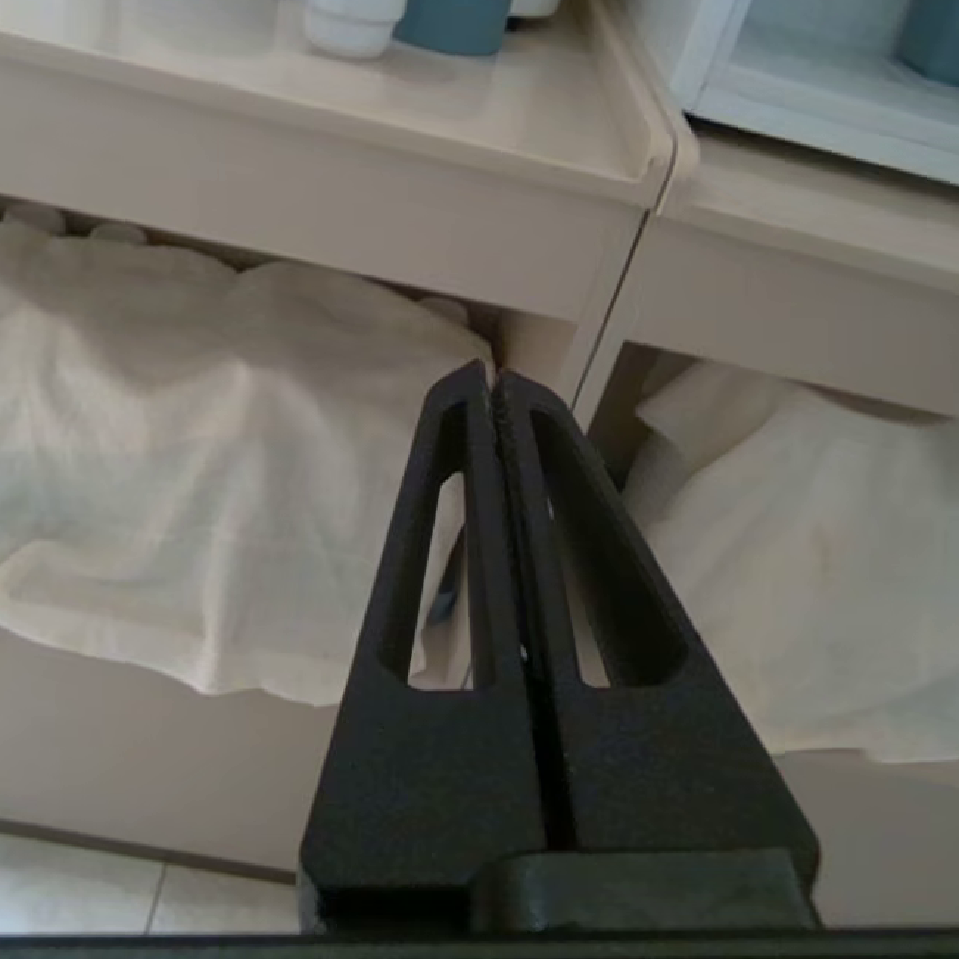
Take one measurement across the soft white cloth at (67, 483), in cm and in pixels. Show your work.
Real size ≈ 36.9 cm
Endpoints: (42, 641), (107, 242)
Apparent size = √((107 - 42)² + (641 - 242)²) = 404 px
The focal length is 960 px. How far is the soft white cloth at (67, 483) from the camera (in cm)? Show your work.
Depth = focal length × real size / apparent size = 960 × 36.9 / 404 = 87.7 cm
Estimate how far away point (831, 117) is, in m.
0.69
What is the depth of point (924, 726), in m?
0.92
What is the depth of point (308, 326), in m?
0.89
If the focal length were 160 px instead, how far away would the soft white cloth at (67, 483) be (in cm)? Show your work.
Depth = focal length × real size / apparent size = 160 × 36.9 / 404 = 14.6 cm
